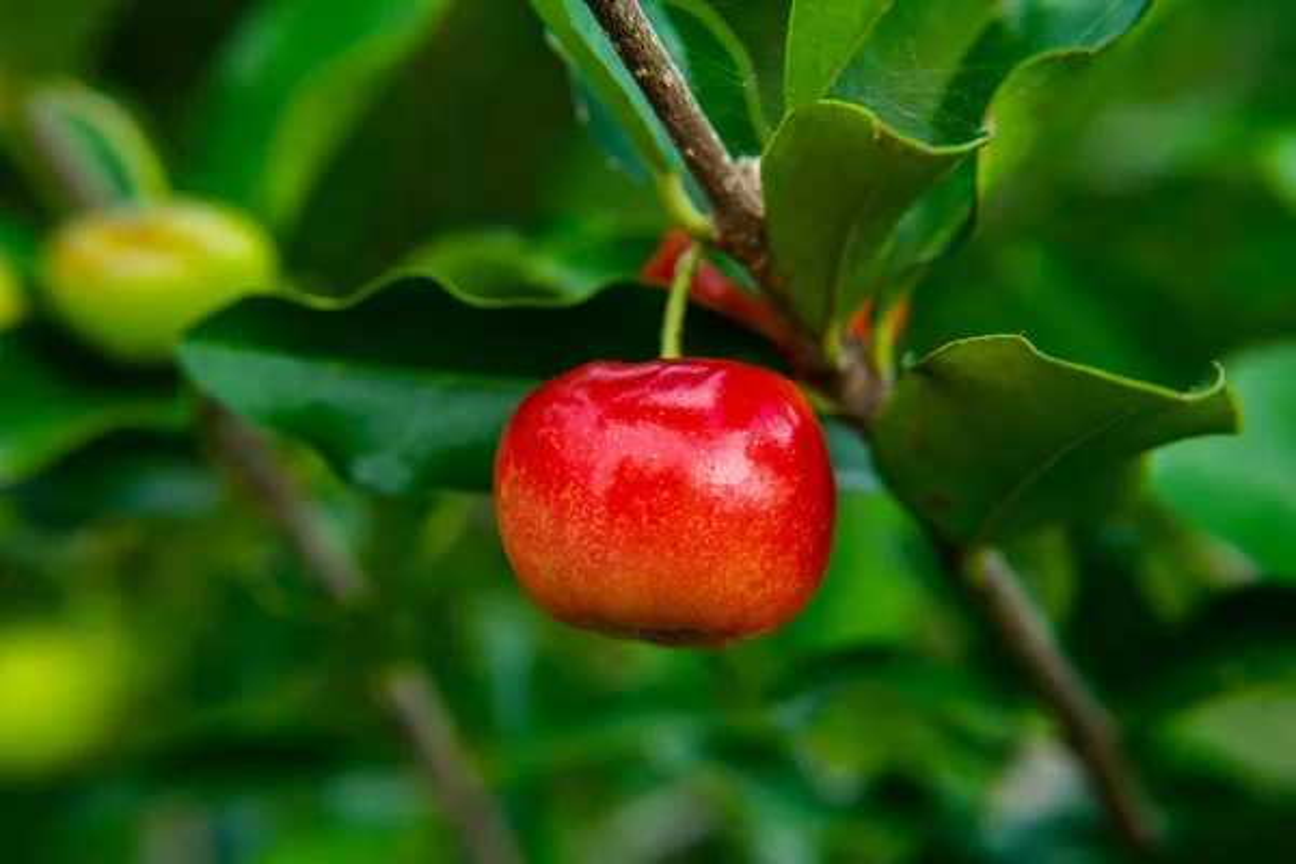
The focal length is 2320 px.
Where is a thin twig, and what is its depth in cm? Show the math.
Pixel: (1061, 692)
Edges: (977, 554), (1154, 845)
Apparent span = √((1154 − 977)² + (845 − 554)²) = 341 px
Actual span ≈ 2.6 cm
Distance from the camera = focal length × actual span ÷ apparent span = 2320 × 2.6 ÷ 341 = 17.7 cm
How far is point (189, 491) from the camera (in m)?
0.236
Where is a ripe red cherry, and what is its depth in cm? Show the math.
Pixel: (668, 502)
Edges: (495, 484), (832, 519)
Apparent span = √((832 − 495)² + (519 − 484)²) = 339 px
Actual span ≈ 2.0 cm
Distance from the camera = focal length × actual span ÷ apparent span = 2320 × 2.0 ÷ 339 = 13.7 cm
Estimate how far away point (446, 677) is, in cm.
24.7
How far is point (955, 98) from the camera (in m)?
0.144
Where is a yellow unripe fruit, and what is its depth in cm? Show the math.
Pixel: (152, 273)
Edges: (48, 297), (273, 247)
Apparent span = √((273 − 48)² + (297 − 247)²) = 230 px
Actual span ≈ 2.0 cm
Distance from the camera = focal length × actual span ÷ apparent span = 2320 × 2.0 ÷ 230 = 20.2 cm
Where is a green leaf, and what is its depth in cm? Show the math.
Pixel: (422, 372)
Edges: (206, 389), (763, 342)
Apparent span = √((763 − 206)² + (389 − 342)²) = 559 px
Actual span ≈ 3.8 cm
Distance from the camera = focal length × actual span ÷ apparent span = 2320 × 3.8 ÷ 559 = 15.8 cm
